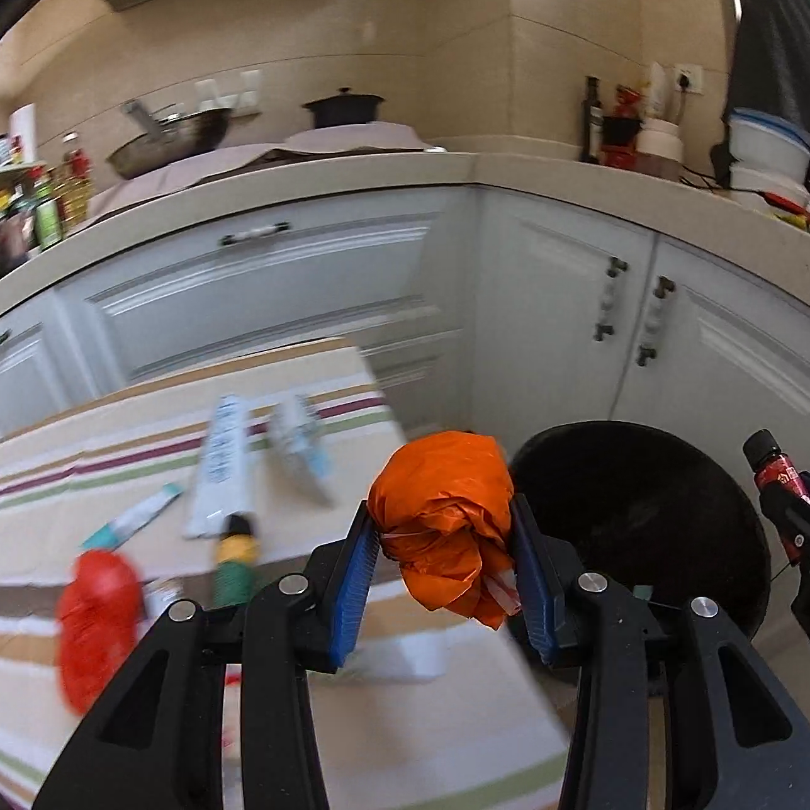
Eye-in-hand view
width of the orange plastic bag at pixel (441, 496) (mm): 34
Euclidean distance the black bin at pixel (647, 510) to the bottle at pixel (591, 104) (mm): 854
